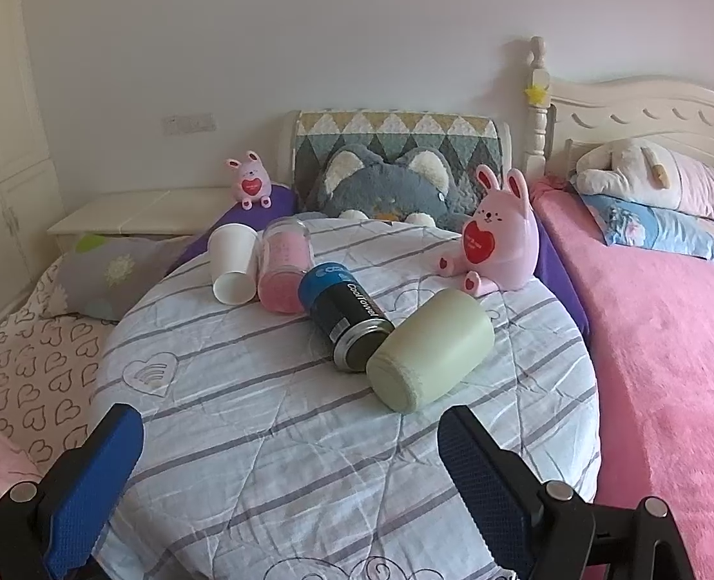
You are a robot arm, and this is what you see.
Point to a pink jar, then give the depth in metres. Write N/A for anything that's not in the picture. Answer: (x=282, y=266), 0.430 m
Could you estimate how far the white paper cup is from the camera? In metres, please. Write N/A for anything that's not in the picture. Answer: 0.451 m
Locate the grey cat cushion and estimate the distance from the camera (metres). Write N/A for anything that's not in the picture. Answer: (x=386, y=186), 1.080 m
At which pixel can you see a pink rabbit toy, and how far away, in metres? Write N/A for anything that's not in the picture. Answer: (x=497, y=238), 0.465 m
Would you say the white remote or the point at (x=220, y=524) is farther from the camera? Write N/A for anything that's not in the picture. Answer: N/A
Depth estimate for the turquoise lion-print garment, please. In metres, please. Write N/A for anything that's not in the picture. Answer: N/A
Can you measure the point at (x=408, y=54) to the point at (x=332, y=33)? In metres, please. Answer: 0.268 m
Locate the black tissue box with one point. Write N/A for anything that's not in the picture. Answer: N/A
